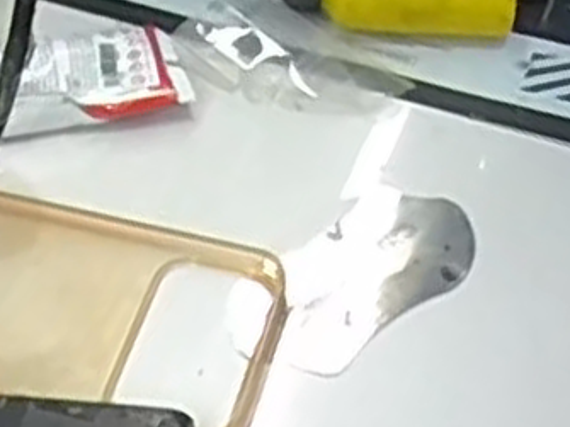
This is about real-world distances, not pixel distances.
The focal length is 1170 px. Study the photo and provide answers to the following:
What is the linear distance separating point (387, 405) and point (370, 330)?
0.094 feet

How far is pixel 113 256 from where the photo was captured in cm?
44.2

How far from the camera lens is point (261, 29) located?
0.501 metres

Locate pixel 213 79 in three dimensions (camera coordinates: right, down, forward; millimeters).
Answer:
(-31, -58, 500)

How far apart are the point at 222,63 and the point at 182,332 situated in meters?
0.130

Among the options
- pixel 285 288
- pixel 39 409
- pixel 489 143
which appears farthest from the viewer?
pixel 489 143

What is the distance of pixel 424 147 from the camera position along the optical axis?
47.4 centimetres

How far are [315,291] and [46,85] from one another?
13.6 centimetres

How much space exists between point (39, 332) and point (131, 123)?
0.101 metres

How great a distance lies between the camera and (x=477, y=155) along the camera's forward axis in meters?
0.474

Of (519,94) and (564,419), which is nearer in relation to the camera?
(564,419)

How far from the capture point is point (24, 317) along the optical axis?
431 millimetres

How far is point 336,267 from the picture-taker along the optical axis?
0.439 meters

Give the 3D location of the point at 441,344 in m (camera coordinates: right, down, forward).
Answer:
(0.056, 0.047, 0.420)

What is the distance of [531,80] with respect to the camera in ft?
1.629

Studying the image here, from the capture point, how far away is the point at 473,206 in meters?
0.457

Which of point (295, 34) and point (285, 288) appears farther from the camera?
point (295, 34)

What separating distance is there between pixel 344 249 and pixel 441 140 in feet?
0.229

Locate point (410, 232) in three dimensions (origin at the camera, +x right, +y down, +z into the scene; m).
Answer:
(0.048, 0.007, 0.450)

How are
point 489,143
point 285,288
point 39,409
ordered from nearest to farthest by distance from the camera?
point 39,409 → point 285,288 → point 489,143

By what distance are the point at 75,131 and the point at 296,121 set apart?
91 mm

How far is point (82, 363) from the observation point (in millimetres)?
424

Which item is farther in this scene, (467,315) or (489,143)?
(489,143)
